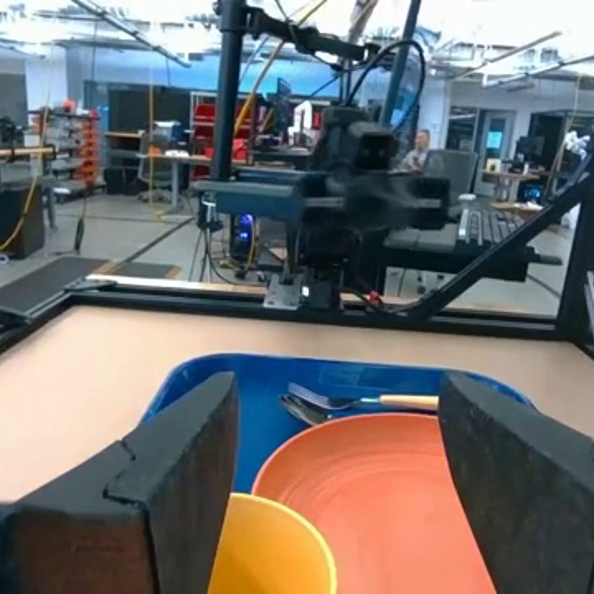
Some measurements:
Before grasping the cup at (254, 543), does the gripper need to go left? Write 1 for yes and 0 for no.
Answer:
1
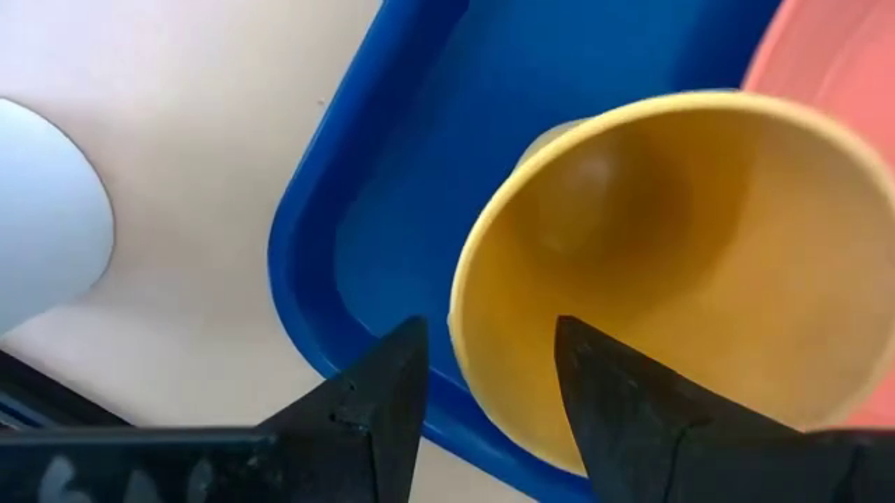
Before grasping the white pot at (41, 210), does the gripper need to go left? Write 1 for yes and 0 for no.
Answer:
1
